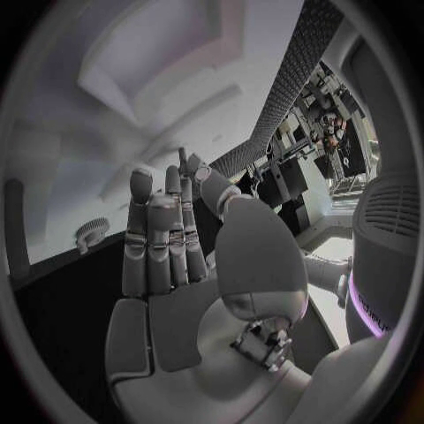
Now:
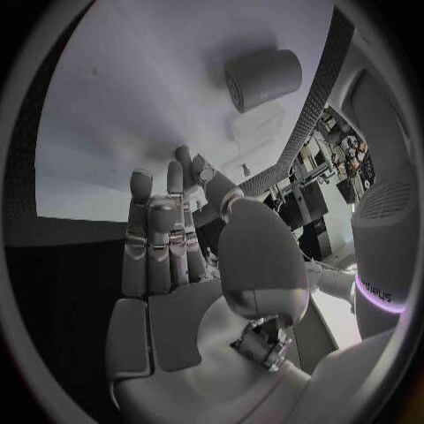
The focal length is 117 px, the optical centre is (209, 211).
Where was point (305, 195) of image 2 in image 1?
[283, 172]
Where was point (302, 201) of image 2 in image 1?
[281, 179]
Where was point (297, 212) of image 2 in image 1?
[275, 190]
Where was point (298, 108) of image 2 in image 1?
[287, 29]
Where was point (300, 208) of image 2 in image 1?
[279, 186]
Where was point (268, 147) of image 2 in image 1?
[232, 108]
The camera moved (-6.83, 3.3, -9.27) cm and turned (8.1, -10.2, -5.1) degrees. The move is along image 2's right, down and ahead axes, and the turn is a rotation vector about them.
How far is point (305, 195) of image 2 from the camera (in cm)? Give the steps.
Match in image 1: (283, 172)
Lens distortion: too large to triangulate
Estimated depth ≈ 101.2 cm
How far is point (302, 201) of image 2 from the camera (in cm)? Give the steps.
Match in image 1: (281, 179)
Lens distortion: too large to triangulate
Estimated depth ≈ 99.5 cm
